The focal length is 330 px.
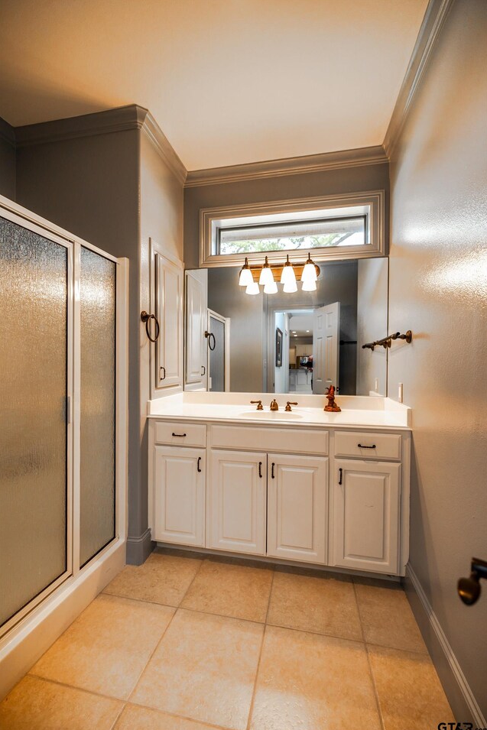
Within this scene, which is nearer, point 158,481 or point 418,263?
point 418,263

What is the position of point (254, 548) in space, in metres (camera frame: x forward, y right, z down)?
(1.96, 0.06, 1.08)

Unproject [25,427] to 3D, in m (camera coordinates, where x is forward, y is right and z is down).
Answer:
(1.35, -0.89, 0.26)

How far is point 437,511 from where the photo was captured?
1.37 m

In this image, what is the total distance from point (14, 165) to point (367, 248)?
2435mm

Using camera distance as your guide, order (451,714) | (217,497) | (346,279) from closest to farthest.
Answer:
(451,714), (217,497), (346,279)

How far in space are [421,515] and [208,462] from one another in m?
1.16

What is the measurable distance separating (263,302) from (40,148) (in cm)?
178

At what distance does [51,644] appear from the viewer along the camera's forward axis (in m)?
1.43

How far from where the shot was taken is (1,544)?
1240 millimetres

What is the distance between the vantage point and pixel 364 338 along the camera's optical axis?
7.72ft

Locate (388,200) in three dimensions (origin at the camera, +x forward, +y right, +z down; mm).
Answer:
(2262, 991, -1122)

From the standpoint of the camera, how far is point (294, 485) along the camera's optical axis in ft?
6.24

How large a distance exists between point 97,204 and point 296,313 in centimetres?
150

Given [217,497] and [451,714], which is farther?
[217,497]

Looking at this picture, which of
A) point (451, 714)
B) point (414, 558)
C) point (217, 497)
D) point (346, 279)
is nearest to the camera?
point (451, 714)

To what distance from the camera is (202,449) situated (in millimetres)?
2037

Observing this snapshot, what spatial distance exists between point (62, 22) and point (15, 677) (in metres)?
2.74

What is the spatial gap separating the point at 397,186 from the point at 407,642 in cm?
240

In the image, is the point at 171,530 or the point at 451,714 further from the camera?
the point at 171,530

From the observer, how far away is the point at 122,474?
6.57ft

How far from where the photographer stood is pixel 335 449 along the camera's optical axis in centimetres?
186

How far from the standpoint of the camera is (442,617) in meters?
1.29
